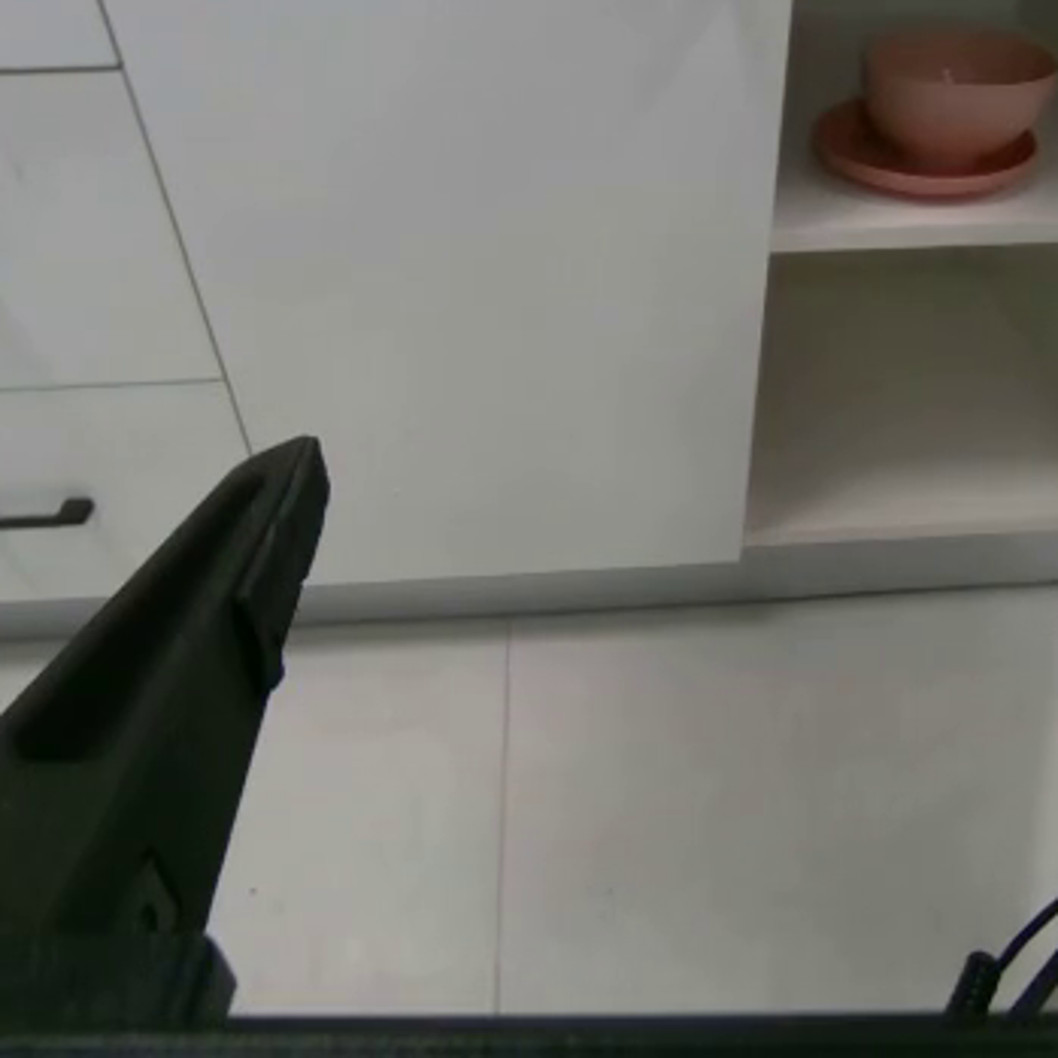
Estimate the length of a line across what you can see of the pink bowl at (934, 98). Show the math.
Actual span ≈ 12.7 cm
Endpoints: (868, 98), (1047, 98)
Span in pixels = 1047 - 868 = 179 px
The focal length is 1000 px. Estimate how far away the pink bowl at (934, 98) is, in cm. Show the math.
Depth = focal length * actual span / span in pixels = 1000 * 12.7 / 179 = 70.9 cm
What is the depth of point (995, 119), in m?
0.719
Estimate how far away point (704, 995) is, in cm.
70.9
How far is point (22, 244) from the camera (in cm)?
63.7
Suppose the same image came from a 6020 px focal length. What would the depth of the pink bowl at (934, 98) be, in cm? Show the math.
Depth = focal length * actual span / span in pixels = 6020 * 12.7 / 179 = 427.1 cm
